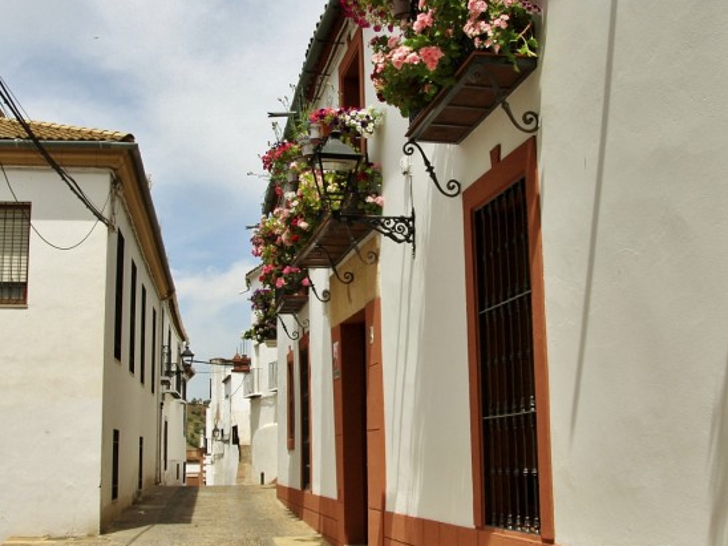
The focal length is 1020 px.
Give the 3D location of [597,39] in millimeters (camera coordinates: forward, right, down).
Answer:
(4625, 1065, -1068)

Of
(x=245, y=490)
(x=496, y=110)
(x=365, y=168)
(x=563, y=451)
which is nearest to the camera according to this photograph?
(x=563, y=451)

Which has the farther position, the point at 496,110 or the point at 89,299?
the point at 89,299

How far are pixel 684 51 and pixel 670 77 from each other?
0.45ft

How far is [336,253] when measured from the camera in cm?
1015

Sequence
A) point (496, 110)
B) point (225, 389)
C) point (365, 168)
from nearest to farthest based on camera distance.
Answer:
point (496, 110)
point (365, 168)
point (225, 389)

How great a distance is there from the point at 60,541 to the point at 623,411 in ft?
34.2

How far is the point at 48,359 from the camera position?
536 inches

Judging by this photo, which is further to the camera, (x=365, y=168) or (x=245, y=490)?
(x=245, y=490)

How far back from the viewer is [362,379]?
1101 cm

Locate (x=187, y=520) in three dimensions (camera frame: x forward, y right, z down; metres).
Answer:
(15.68, -2.67, 3.74)

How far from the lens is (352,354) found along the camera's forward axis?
36.1 feet

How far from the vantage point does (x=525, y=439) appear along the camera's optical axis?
549cm

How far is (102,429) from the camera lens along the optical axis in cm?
1392

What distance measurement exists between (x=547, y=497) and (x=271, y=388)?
24450 mm

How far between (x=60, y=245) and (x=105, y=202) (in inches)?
34.4

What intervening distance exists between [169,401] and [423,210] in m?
27.5

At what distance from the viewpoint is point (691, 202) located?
149 inches

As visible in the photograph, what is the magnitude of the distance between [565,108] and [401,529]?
13.5 ft

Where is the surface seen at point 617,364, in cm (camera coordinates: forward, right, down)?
(433, 107, 39)

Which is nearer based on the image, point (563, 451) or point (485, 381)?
point (563, 451)

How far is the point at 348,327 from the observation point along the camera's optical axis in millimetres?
10892

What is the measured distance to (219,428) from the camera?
48.4m
